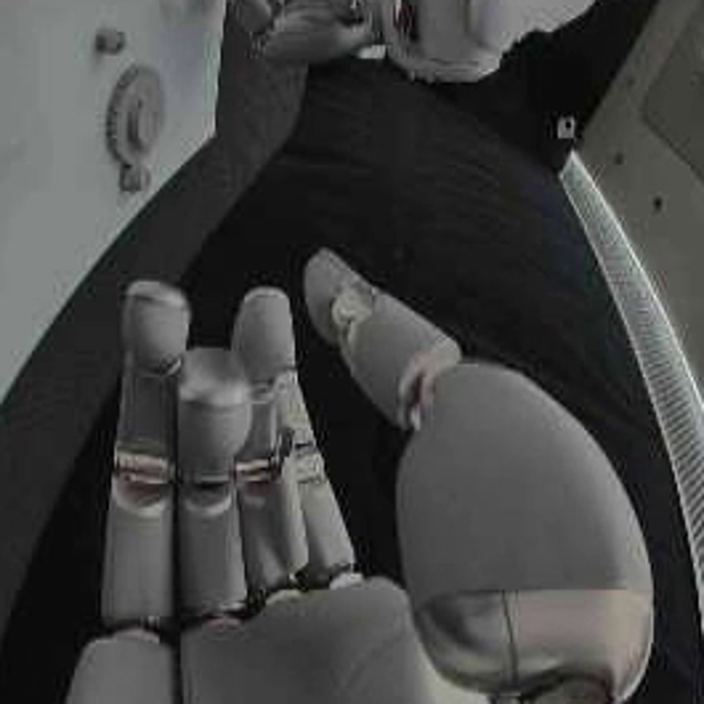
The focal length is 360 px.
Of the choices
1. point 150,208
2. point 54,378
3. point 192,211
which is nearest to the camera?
point 54,378

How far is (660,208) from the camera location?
77.91 inches

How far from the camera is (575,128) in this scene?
2.698 m

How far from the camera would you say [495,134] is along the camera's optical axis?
295.7cm

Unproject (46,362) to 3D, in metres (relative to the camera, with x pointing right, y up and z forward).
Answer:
(-0.231, -0.003, 0.212)

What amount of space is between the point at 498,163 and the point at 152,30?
119.33 inches

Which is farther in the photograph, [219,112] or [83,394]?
[219,112]

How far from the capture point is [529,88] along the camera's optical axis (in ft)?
8.713

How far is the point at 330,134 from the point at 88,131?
2.341m

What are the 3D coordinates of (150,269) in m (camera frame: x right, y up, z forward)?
(-0.220, 0.074, 0.351)

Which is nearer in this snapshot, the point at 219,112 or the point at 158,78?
the point at 158,78

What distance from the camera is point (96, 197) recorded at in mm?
220

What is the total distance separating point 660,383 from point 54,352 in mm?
2595

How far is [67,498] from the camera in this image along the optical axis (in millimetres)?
261

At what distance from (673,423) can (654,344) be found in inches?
18.41

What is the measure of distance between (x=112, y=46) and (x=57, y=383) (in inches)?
8.04

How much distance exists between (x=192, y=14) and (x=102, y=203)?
159 millimetres

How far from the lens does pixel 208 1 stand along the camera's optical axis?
10.40 inches

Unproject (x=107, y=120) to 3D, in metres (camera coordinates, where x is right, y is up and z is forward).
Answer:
(-0.175, 0.135, 0.203)

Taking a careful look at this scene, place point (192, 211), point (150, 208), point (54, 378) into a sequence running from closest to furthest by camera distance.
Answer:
point (54, 378) → point (150, 208) → point (192, 211)

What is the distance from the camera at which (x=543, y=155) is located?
294.1 cm

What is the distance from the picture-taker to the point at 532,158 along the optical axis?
297.9cm

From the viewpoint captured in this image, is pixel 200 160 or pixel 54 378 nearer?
pixel 54 378
